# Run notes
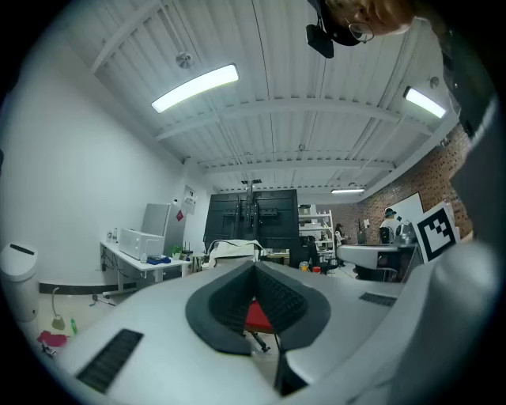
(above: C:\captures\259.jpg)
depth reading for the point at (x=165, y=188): 2.18 m
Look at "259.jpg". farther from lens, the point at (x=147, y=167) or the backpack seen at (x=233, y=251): the point at (x=147, y=167)
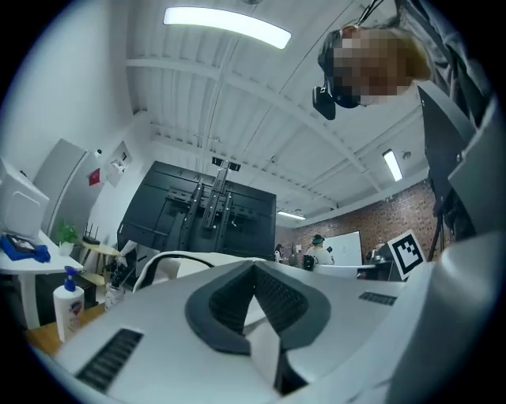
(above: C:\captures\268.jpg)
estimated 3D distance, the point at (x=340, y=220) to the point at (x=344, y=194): 0.90 m
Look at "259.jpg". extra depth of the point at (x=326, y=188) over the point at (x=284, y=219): 2.72 m
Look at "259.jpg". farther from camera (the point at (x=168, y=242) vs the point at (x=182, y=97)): the point at (x=168, y=242)
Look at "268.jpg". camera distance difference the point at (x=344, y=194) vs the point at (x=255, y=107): 1.76 m
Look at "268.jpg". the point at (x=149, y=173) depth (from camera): 0.82 m
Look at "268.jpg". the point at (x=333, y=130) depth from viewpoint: 1.64 m
